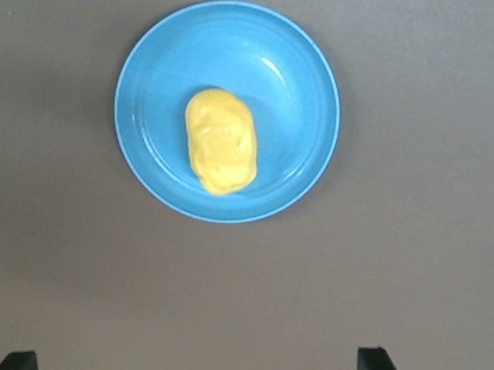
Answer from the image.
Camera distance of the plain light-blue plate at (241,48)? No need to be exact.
About 48 centimetres from the camera.
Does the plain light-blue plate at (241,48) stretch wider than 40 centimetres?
No
